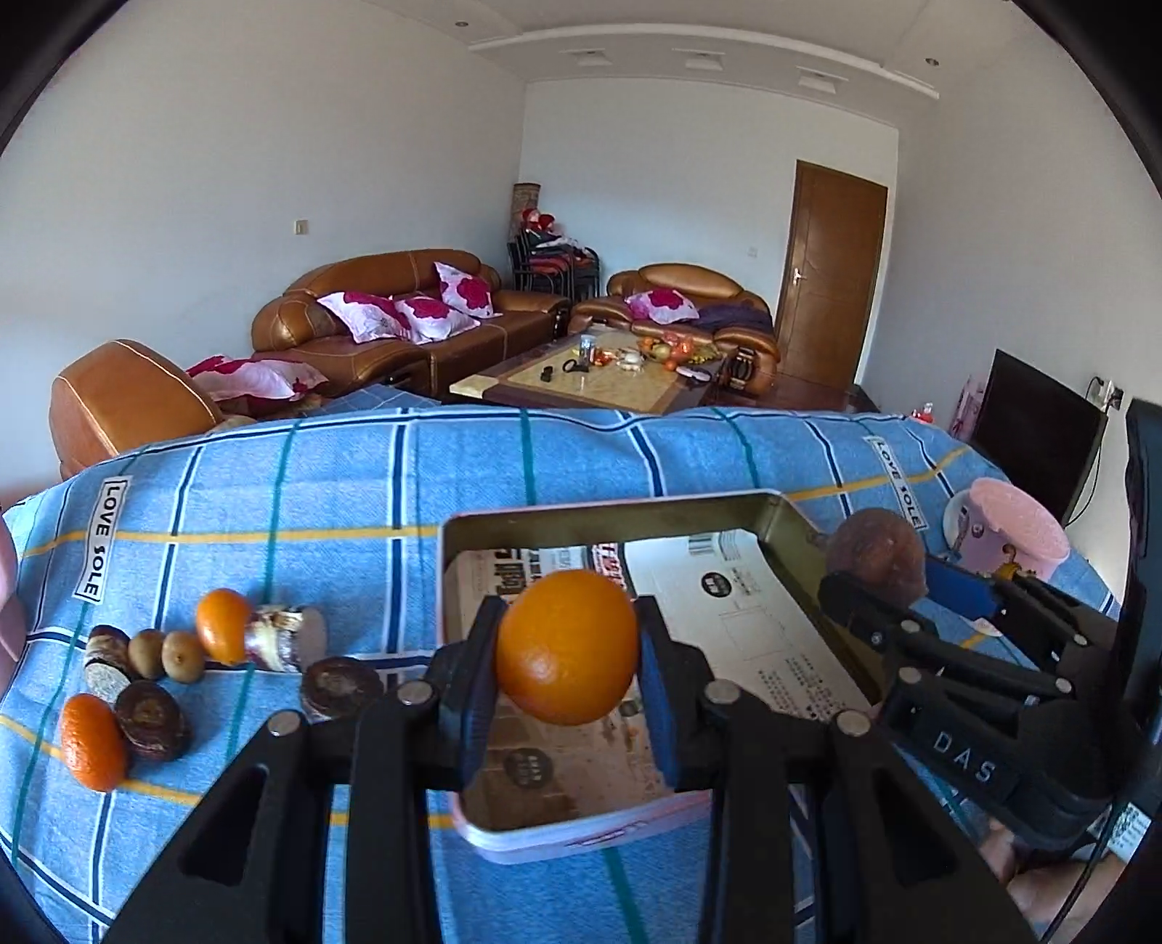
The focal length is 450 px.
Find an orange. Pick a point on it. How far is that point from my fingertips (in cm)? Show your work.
Where the fingertips would meet: pixel (566, 612), depth ≈ 13.1 cm
Orange: pixel (566, 640), depth ≈ 9.4 cm
Forward = object depth - fingertip depth = 9.4 - 13.1 = -3.7 cm
Right of the fingertips ≈ 0.0 cm
Down from the fingertips ≈ -0.3 cm
Distance = √(forward² + right² + down²) = √((-3.7)² + 0.0² + (-0.3)²) = 3.7 cm
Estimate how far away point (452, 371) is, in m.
2.08
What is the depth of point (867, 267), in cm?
296.4
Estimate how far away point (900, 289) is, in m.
2.63
